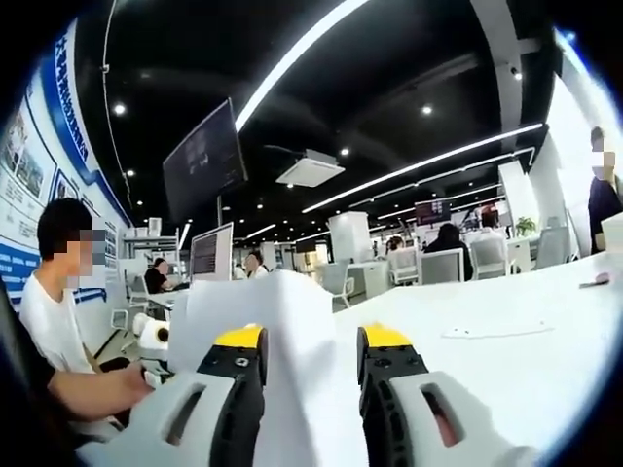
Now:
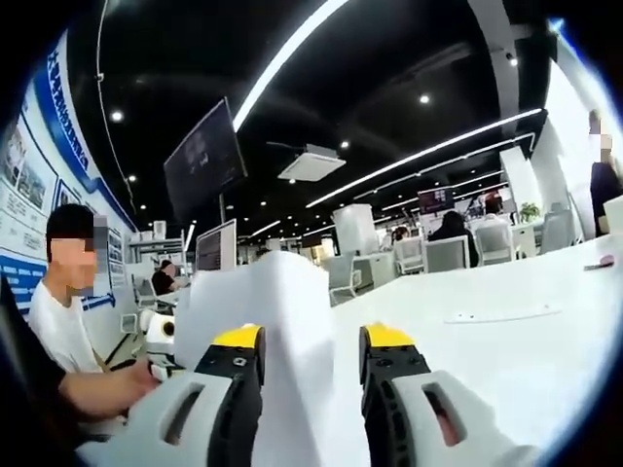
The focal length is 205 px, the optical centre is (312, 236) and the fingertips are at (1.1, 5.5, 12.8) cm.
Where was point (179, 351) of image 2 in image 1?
[173, 357]
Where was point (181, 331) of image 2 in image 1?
[175, 338]
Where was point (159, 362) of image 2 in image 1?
[152, 369]
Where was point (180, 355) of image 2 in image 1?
[173, 362]
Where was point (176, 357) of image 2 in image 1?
[169, 364]
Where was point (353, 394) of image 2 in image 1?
[352, 397]
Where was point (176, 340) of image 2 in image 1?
[170, 346]
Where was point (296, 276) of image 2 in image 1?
[298, 284]
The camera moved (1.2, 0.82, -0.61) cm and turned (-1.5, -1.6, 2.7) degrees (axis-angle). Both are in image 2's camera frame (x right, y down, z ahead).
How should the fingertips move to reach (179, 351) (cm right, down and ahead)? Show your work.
Same point in image 1: (173, 357)
Lens distortion: too large to triangulate
Depth by eye ≈ 21.3 cm
Right of the camera ≈ -18.9 cm
Down from the camera ≈ 16.5 cm
From the fingertips = (right, down, depth) - fingertips = (-18.9, 16.5, 21.3) - (1.1, 5.5, 12.8) = (-20.0, 11.0, 8.5) cm
Between the fingers? no
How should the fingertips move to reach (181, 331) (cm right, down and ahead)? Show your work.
Same point in image 1: (175, 338)
Lens distortion: too large to triangulate
Depth by eye ≈ 22.3 cm
Right of the camera ≈ -18.4 cm
Down from the camera ≈ 13.4 cm
From the fingertips = (right, down, depth) - fingertips = (-18.4, 13.4, 22.3) - (1.1, 5.5, 12.8) = (-19.5, 7.9, 9.5) cm
Between the fingers? no
